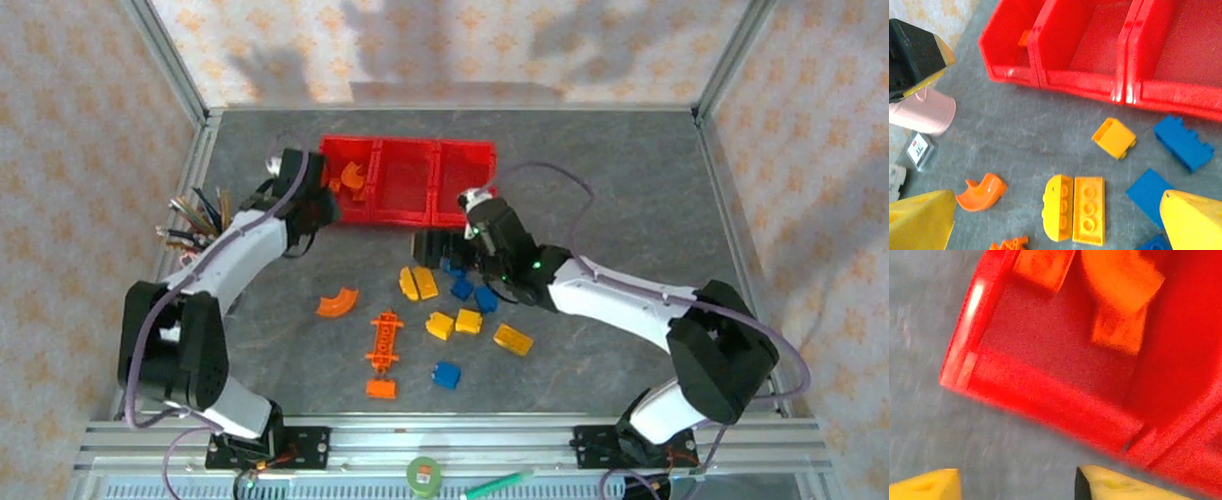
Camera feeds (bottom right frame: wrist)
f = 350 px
- Move the end effector until it points at the orange plastic arch near (1121, 253) — how far in each direction, sideways and vertical (cm)?
- 6.6 cm right, then 3.5 cm up.
- How much more must the gripper move forward for its fingers to be level with the orange plastic arch near (1121, 253) (cm)?
- 15.5 cm.
